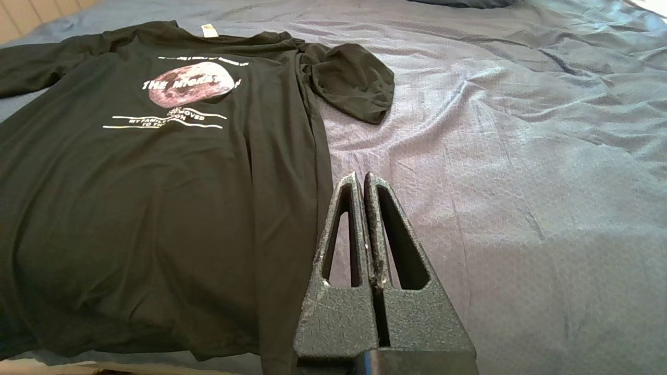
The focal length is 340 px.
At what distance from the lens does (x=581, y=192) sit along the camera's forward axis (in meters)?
0.38

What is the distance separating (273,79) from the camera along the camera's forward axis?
0.55m

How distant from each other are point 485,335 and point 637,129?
0.42m

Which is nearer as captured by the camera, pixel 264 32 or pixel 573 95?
pixel 573 95

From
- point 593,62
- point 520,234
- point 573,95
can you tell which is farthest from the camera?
point 593,62

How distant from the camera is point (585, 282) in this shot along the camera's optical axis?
31.2 centimetres

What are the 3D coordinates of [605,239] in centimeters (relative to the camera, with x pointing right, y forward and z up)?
(27.4, 33.6, -5.2)

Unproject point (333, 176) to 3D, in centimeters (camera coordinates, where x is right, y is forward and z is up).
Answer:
(-0.2, 39.0, 1.4)

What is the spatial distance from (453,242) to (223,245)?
23.3 centimetres

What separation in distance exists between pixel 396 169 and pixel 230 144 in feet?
0.68

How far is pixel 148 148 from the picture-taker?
0.41 meters

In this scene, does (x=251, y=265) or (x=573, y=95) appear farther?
(x=573, y=95)

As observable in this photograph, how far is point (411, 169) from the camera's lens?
41.4 cm

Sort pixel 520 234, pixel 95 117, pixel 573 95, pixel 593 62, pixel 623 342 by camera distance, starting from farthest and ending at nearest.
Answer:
pixel 593 62, pixel 573 95, pixel 95 117, pixel 520 234, pixel 623 342

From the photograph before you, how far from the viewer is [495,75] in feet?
1.98

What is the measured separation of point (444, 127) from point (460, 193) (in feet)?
0.43

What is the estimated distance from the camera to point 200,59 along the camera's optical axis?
59.3 cm

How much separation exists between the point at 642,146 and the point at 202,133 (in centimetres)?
59.1

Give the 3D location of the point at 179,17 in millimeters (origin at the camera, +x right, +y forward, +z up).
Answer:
(-357, 765, 393)

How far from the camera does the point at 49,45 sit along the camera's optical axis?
596 mm

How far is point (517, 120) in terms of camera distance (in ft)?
1.66

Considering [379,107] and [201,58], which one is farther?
[201,58]

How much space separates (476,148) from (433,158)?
0.221 feet
